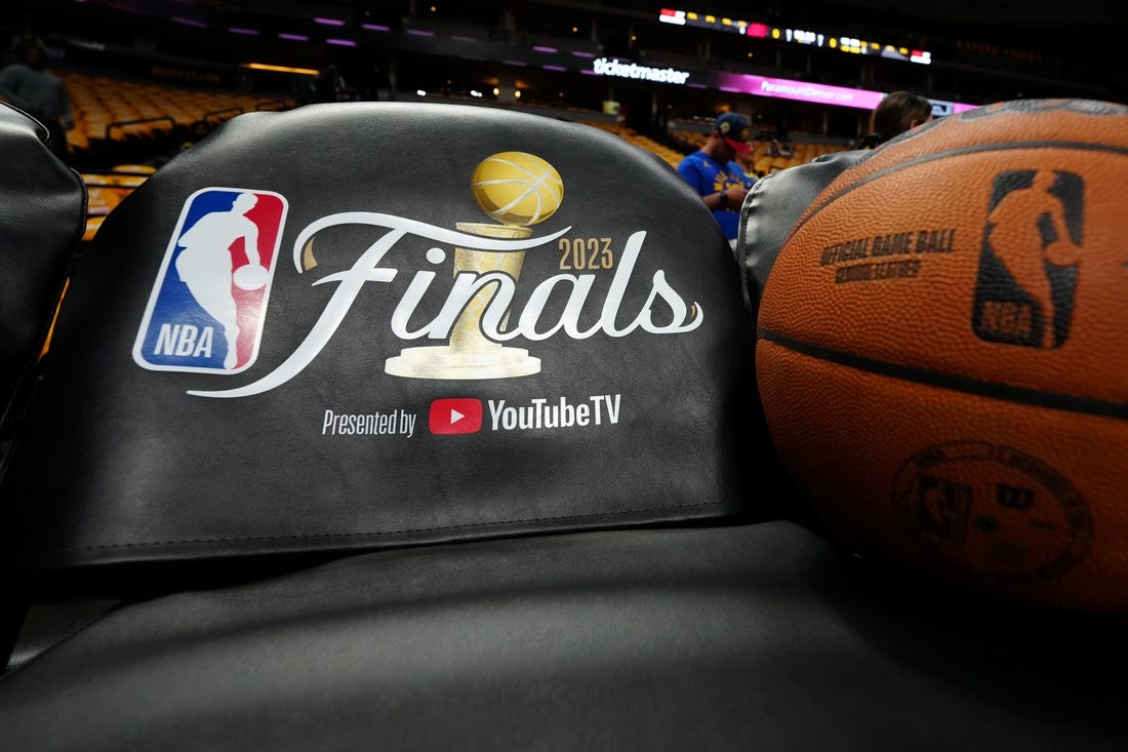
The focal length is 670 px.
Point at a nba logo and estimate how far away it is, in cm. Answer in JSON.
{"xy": [212, 284], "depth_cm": 46.3}
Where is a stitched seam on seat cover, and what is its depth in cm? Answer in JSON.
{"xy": [322, 537], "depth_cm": 41.1}
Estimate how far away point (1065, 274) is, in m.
0.31
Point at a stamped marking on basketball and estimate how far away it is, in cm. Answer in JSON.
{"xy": [993, 512], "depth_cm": 32.3}
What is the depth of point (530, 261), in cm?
51.0
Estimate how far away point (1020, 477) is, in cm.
31.5
